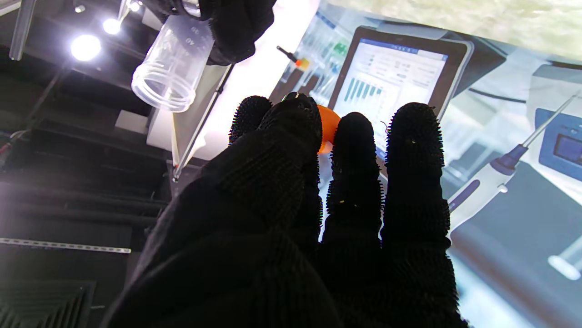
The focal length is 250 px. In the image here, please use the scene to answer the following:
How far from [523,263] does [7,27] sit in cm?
511.9

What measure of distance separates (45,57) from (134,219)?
2652mm

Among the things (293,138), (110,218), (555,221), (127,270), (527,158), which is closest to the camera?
(293,138)

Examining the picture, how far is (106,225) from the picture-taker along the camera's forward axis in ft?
7.235

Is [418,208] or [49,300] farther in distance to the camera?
[49,300]

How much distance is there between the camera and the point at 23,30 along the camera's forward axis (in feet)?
2.965

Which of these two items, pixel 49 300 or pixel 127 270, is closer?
pixel 49 300

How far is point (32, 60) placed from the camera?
308.3 cm

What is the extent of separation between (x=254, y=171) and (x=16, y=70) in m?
4.661

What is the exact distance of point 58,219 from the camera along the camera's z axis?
2.039 metres

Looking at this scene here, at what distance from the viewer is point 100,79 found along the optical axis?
3289mm

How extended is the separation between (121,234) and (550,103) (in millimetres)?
2765

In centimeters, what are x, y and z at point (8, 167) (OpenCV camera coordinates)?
(-246.8, 4.1, 213.8)

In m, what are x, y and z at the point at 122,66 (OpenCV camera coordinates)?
(-2.565, -1.495, 3.801)

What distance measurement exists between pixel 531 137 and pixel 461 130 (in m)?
0.120

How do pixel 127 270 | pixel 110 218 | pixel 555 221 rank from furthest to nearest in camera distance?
pixel 110 218 → pixel 127 270 → pixel 555 221

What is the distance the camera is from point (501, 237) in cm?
45.6

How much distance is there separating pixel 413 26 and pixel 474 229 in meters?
0.582

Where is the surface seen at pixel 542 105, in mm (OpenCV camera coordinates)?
(485, -110, 465)

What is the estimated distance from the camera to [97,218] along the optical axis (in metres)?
2.167

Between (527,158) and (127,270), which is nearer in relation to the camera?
(527,158)

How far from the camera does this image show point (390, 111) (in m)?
0.703

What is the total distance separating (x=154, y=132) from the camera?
2.952 meters
